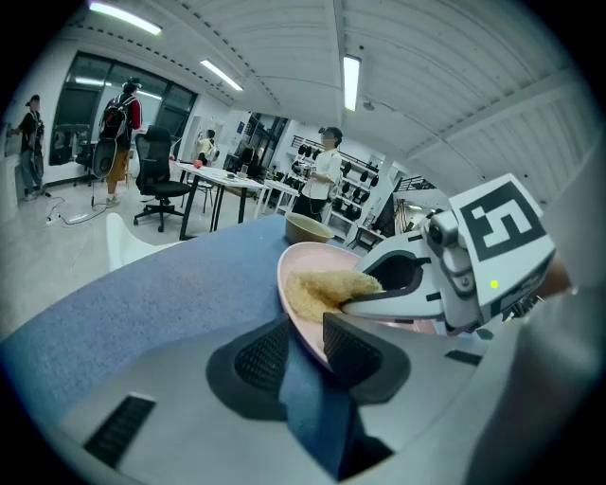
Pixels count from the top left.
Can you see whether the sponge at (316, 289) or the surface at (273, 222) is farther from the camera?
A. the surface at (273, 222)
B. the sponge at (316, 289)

A

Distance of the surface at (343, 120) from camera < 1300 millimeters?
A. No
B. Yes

A

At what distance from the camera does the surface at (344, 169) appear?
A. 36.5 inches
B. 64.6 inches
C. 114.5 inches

C

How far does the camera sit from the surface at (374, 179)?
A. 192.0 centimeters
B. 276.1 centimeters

B

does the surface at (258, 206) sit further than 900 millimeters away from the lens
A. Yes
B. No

A

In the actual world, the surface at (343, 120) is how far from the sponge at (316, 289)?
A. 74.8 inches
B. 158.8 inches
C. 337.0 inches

B

